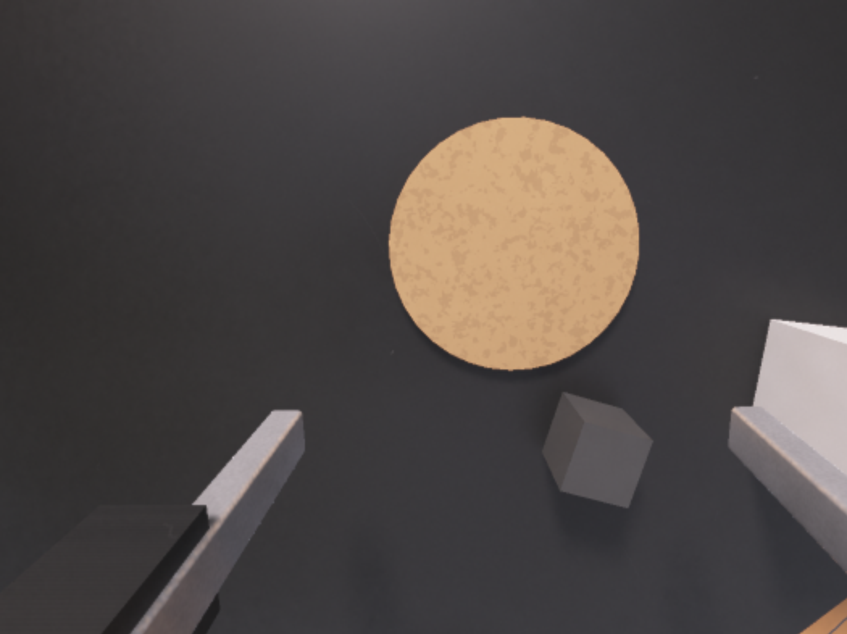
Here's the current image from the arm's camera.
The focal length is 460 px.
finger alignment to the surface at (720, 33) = right: 3 inches, then up: 5 inches
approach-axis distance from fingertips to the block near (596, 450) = 1 inch
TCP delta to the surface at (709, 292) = right: 3 inches, then up: 1 inch, then forward: 2 inches
